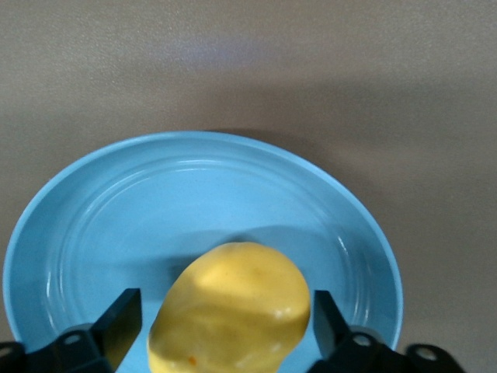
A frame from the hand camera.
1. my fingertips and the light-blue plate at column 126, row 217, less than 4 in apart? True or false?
True.
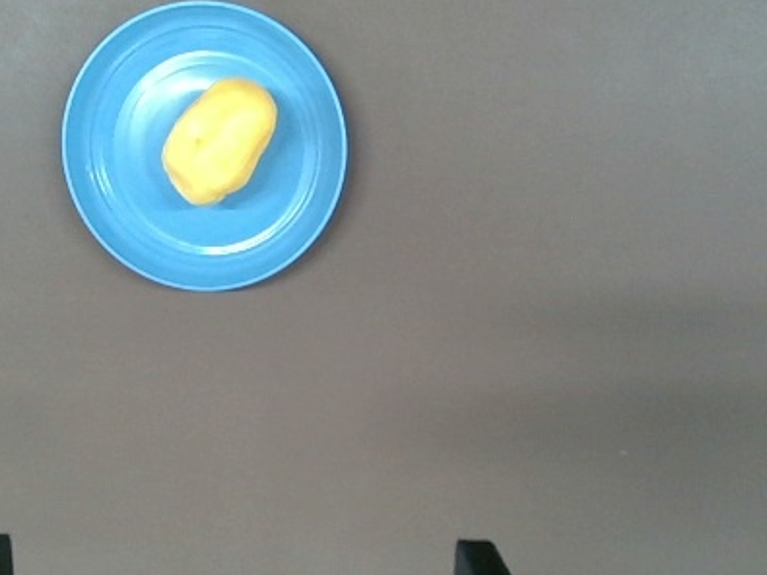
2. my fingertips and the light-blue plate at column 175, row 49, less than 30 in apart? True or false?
True.
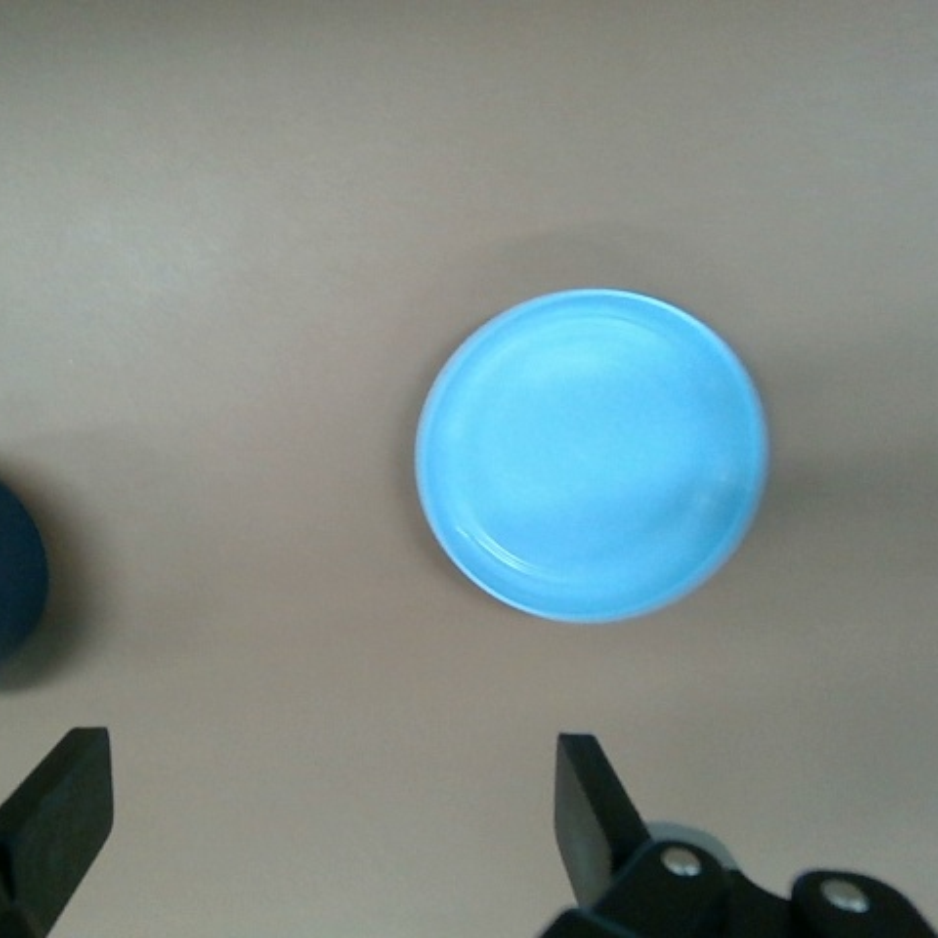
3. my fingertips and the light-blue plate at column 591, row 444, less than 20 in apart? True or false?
True.
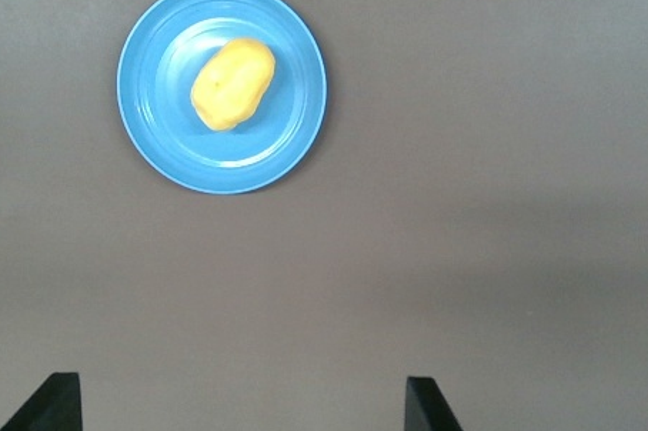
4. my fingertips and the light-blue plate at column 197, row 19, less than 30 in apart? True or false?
True.
